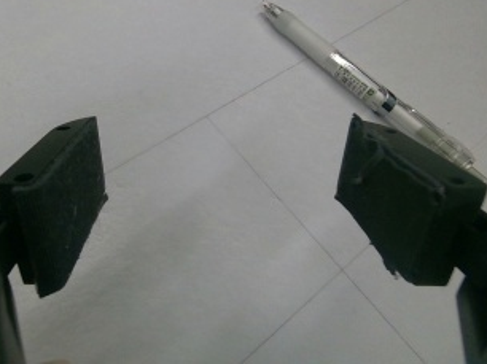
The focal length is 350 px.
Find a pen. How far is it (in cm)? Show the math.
Pixel: (377, 97)
Endpoints: (265, 10), (484, 179)
Size in the image = sqrt((484 - 265)**2 + (179 - 10)**2) = 277 px
Physical size ~ 14.4 cm
Distance = focal length * physical size / size in the image = 350 * 14.4 / 277 = 18.2 cm
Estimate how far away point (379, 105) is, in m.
0.174
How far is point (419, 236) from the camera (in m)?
0.074
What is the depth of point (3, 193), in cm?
7.4
